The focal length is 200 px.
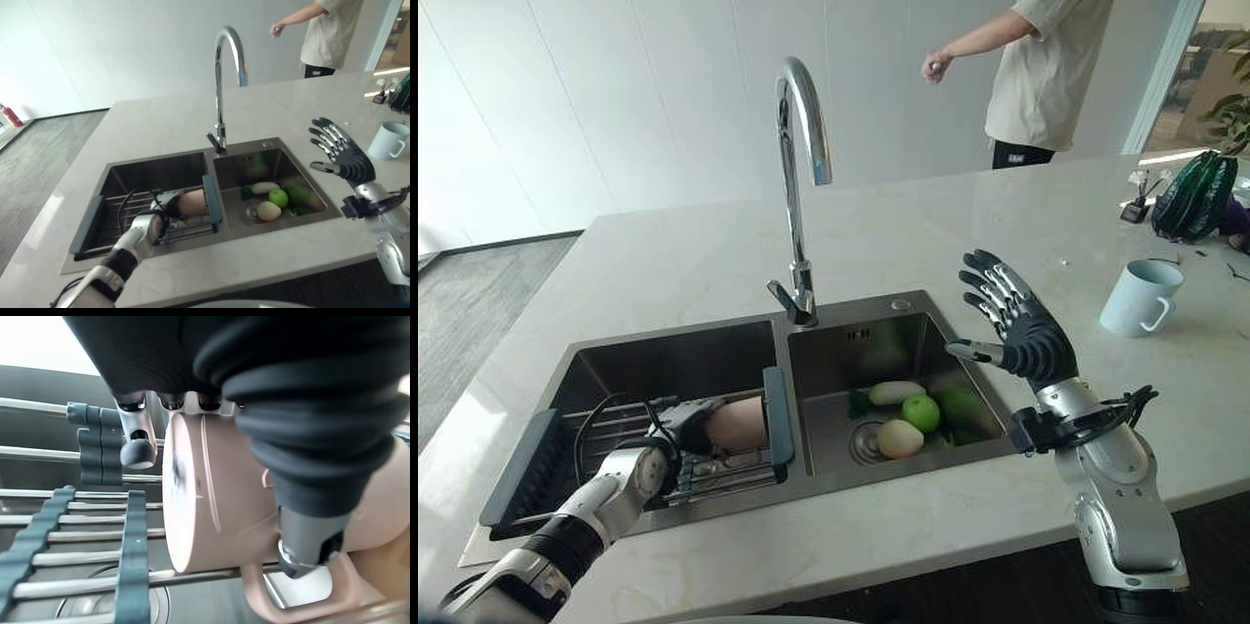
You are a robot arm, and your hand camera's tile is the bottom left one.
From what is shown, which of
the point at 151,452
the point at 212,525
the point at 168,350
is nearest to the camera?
the point at 168,350

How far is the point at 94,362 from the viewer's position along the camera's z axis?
0.211 feet

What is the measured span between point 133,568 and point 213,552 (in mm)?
63

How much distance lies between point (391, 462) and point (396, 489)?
0.58 inches

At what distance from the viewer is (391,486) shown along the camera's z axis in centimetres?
10.5

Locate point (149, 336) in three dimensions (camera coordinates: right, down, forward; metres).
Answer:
(-0.016, -0.039, 0.054)

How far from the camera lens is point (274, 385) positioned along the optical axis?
1.85 inches

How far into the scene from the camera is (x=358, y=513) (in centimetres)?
10.4

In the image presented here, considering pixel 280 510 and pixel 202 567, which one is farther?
pixel 202 567

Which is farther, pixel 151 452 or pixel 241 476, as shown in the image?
pixel 151 452

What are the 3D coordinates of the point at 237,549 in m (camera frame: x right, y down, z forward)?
(0.013, 0.031, 0.091)

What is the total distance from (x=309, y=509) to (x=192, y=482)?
0.152ft

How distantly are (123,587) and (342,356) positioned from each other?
13.4cm

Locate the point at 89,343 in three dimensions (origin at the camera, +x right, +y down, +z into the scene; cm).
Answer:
(-3.3, -3.8, 5.5)

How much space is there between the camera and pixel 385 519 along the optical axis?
10.8 cm

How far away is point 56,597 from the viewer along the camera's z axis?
0.359 ft

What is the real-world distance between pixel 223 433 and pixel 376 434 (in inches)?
2.14

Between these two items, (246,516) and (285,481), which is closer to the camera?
(285,481)

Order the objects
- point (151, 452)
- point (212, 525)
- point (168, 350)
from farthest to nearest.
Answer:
point (151, 452), point (212, 525), point (168, 350)

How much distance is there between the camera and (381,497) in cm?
10.5

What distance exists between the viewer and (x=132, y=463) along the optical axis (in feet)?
0.382

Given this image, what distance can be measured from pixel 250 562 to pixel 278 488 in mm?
52

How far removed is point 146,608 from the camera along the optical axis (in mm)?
101
